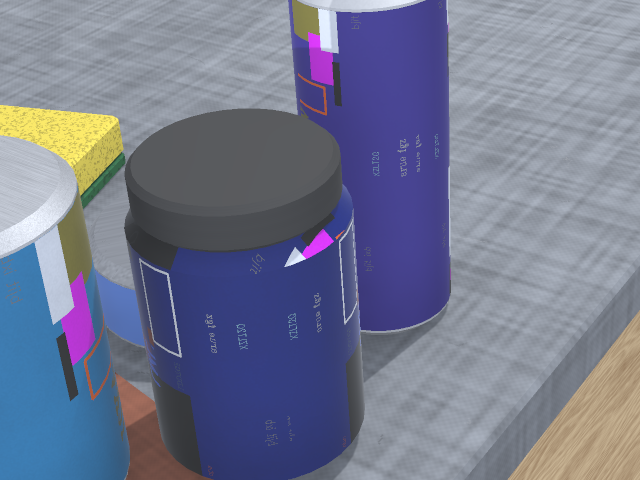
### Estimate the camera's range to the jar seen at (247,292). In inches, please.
Roughly 13.6 inches.

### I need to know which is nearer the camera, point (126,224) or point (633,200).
Point (126,224).

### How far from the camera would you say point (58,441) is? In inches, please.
Roughly 14.0 inches.

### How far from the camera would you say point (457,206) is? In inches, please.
Roughly 20.9 inches.

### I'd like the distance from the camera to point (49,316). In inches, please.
Roughly 13.3 inches.

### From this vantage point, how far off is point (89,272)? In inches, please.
Roughly 14.0 inches.

